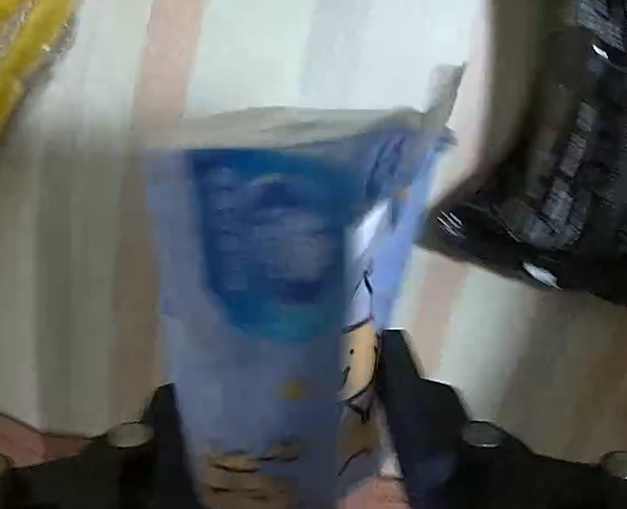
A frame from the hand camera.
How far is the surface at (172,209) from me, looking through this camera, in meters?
0.060 meters.

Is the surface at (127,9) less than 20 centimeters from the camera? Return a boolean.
True

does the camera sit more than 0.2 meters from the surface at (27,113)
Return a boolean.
False

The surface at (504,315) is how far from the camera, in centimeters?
12.8 centimeters.

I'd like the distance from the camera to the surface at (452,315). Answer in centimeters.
12.6 centimeters.

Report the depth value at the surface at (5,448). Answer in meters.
0.126 meters.

